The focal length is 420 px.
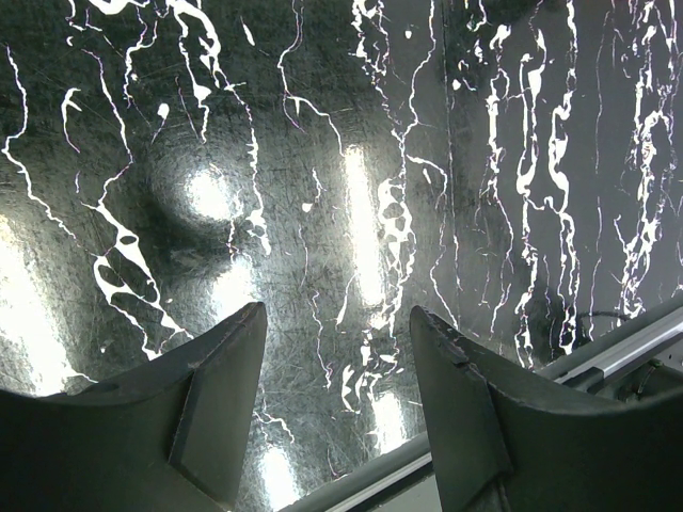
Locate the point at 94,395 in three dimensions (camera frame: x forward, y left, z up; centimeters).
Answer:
(6.3, 3.8, -2.1)

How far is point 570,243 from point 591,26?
180 mm

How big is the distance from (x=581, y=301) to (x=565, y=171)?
5.19 inches

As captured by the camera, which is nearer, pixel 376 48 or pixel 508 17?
pixel 376 48

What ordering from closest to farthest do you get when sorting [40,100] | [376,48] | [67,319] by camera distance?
[40,100] < [67,319] < [376,48]

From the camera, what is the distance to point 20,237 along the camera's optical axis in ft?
0.60

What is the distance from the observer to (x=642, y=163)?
1.338ft

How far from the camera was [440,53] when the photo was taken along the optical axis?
0.27 metres

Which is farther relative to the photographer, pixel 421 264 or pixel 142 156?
pixel 421 264

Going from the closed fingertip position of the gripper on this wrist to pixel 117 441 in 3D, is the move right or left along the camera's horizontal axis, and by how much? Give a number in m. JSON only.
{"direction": "left", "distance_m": 0.027}

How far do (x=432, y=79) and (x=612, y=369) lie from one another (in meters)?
0.38

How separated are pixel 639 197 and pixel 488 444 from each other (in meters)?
0.45

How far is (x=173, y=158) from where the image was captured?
0.21 meters

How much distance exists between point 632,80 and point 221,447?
45.3cm

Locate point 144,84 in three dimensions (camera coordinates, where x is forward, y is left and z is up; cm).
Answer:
(19.5, 9.4, 8.3)

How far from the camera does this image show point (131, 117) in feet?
0.64

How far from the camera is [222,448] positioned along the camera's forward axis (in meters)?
0.10

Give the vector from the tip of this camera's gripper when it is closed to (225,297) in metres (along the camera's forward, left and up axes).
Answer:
(0.084, 0.064, -0.002)

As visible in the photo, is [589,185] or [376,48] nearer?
[376,48]

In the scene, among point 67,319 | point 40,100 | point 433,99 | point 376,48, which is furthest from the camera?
point 433,99

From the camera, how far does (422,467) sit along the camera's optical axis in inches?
13.61

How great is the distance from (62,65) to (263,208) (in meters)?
0.11

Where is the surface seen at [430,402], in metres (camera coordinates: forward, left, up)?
(0.118, -0.025, -0.041)

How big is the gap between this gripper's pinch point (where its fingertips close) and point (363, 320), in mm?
135

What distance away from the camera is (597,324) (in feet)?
1.39

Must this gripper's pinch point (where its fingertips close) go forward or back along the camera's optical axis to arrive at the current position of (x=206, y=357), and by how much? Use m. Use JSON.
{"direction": "back", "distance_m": 0.058}

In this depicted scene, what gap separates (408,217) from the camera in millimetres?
283
